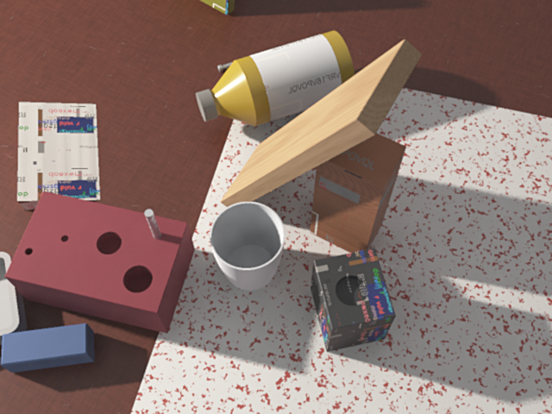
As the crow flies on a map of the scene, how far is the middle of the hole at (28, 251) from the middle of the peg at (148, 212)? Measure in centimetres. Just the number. 11.1
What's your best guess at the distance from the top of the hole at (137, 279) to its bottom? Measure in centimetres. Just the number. 2.3
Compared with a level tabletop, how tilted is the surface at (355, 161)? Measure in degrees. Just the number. 0
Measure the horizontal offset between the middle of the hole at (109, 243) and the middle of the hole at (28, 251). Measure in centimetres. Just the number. 6.9
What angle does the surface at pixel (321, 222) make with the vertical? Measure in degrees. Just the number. 0
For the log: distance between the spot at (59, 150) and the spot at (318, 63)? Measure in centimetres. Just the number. 27.8
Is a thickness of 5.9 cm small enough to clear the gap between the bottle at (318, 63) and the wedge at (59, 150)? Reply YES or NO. YES.
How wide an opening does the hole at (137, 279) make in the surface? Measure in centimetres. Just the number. 2.5
